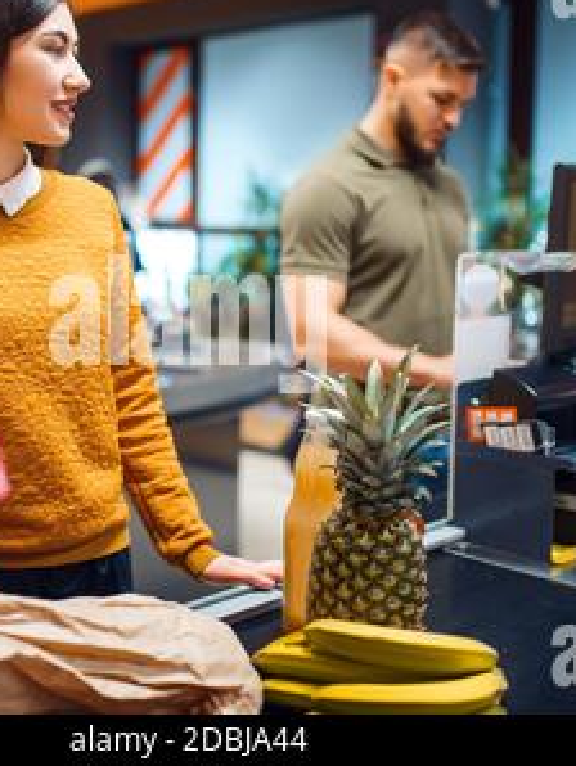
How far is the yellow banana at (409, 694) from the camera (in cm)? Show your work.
Edges: (312, 705), (507, 688)
Physical size ~ 18.2 cm
Size in the image = sqrt((507 - 312)**2 + (705 - 688)**2) = 196 px
Focal length ~ 1180 px
Depth = focal length * physical size / size in the image = 1180 * 18.2 / 196 = 109.6 cm
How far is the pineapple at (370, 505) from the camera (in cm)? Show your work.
Edges: (410, 349), (408, 629)
Physical size ~ 31.0 cm
Size in the image = sqrt((410 - 408)**2 + (629 - 349)**2) = 280 px
Depth = focal length * physical size / size in the image = 1180 * 31.0 / 280 = 130.6 cm
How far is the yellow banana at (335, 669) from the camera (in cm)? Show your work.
Edges: (255, 653), (425, 677)
Physical size ~ 17.2 cm
Size in the image = sqrt((425 - 255)**2 + (677 - 653)**2) = 172 px
Depth = focal length * physical size / size in the image = 1180 * 17.2 / 172 = 118.0 cm
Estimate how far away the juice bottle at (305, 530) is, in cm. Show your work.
Edges: (323, 435), (290, 632)
Physical size ~ 23.6 cm
Size in the image = sqrt((323 - 290)**2 + (632 - 435)**2) = 200 px
Depth = focal length * physical size / size in the image = 1180 * 23.6 / 200 = 139.2 cm
